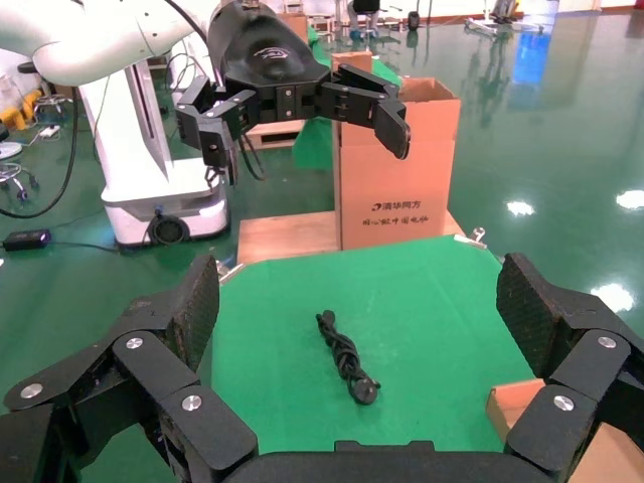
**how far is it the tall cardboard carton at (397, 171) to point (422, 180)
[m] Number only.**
0.10

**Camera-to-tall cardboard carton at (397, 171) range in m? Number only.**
1.57

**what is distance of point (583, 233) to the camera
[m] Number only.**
2.03

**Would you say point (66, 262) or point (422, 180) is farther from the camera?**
point (66, 262)

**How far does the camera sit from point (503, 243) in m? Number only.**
2.02

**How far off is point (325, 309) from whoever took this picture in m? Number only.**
0.82

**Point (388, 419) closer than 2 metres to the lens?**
yes

